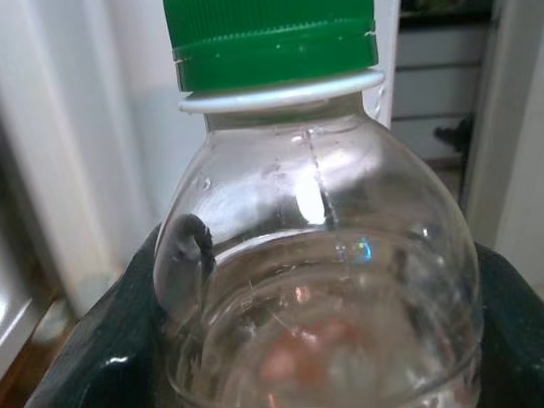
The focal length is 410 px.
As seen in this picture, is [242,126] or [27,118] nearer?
[242,126]

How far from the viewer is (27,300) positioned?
31.2 centimetres

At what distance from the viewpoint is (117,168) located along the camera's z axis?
0.319 meters

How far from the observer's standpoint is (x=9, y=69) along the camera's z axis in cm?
22.1

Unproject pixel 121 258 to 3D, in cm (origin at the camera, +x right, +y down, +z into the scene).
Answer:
(-10.7, 3.9, 29.5)

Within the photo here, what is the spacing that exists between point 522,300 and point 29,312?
0.343 metres

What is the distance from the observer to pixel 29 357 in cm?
32.8

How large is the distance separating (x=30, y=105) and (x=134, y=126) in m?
0.091

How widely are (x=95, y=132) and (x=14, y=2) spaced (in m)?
0.103

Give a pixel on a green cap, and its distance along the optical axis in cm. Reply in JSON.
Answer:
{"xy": [267, 17], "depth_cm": 5.6}

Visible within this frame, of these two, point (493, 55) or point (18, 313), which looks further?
point (493, 55)

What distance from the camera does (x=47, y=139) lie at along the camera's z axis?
0.242 meters

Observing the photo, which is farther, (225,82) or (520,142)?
(520,142)

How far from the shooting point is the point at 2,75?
22.2cm

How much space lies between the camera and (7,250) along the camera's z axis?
28.7 cm

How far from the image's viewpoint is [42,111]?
0.233 metres

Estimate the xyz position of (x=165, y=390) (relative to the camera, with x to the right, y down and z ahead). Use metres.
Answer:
(-0.017, 0.030, 0.068)

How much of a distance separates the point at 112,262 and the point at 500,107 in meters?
1.025
